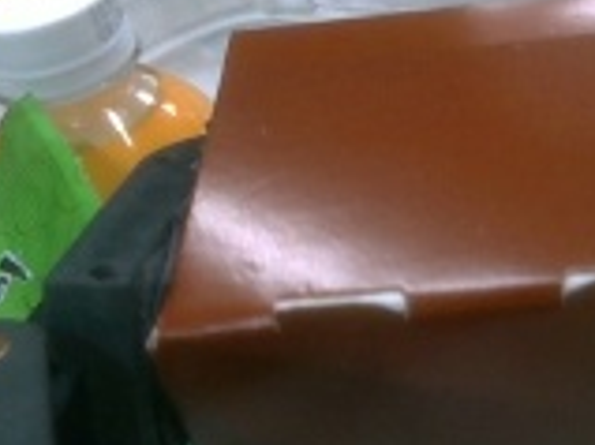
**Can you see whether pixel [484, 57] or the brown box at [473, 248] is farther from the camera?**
pixel [484, 57]

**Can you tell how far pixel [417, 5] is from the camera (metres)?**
~0.229m

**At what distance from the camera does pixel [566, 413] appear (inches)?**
~3.0in

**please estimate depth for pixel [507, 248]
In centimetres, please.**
~7.0cm

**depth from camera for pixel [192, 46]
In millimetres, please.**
~288mm

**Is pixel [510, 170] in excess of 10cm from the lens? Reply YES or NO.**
NO

